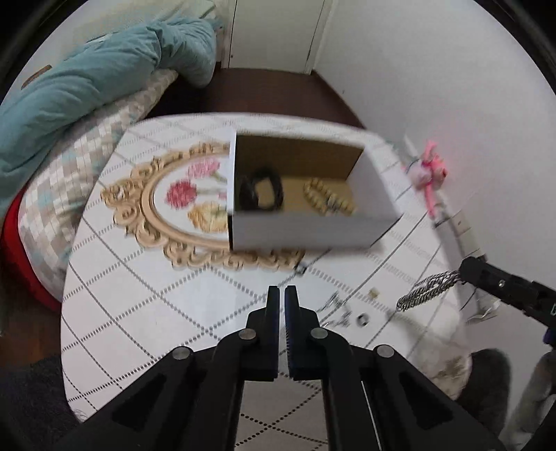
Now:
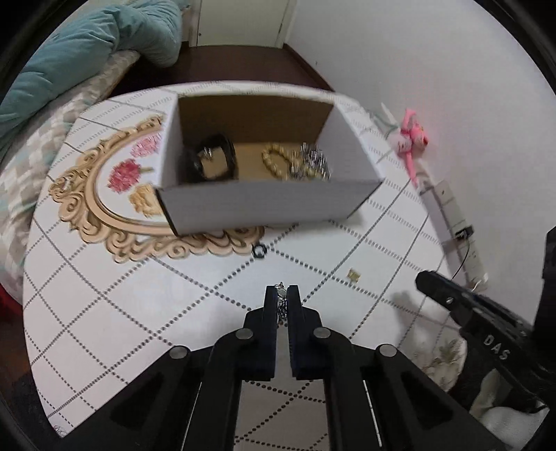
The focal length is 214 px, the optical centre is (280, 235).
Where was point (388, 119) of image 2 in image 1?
[410, 151]
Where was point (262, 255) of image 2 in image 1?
[302, 273]
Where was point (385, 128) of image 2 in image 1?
[407, 160]
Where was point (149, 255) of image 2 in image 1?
[206, 264]
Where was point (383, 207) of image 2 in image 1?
[401, 238]
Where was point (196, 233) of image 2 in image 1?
[250, 250]
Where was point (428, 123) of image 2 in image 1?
[448, 155]
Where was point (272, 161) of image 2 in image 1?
[312, 194]
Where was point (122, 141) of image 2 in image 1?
[176, 161]
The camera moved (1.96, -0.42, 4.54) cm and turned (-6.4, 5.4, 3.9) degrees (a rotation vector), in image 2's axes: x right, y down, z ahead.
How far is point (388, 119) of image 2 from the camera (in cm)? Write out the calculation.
In image 1: (410, 151)
Lens distortion: too large to triangulate
Depth by eye ≈ 70.4 cm
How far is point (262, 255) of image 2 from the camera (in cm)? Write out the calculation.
In image 1: (302, 273)
Lens distortion: small
With the camera's turn undone = (302, 273) rotated by (6.4, -5.4, -3.9) degrees = (283, 248)
Parallax in x = 283 - 262 = 21 px
Pixels from centre = 283 - 280 = 3 px
Depth = (focal length * move right - pixels from centre * move ahead) / parallax = (214 * 1.96 - 3 * 4.54) / 21 = (419.44 - 13.62) / 21 = 405.82 / 21 = 19.3 cm
